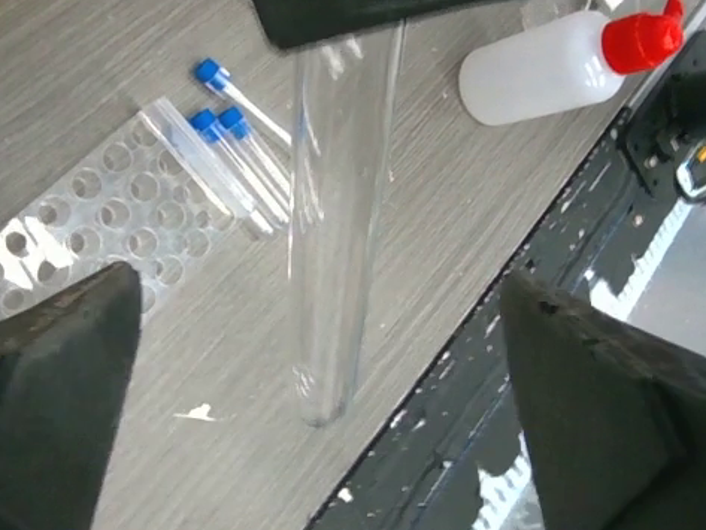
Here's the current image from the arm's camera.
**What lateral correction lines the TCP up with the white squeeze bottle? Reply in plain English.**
14.4 centimeters to the right to line up with the white squeeze bottle.

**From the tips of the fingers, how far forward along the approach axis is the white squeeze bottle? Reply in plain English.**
23.7 centimeters in the pointing direction.

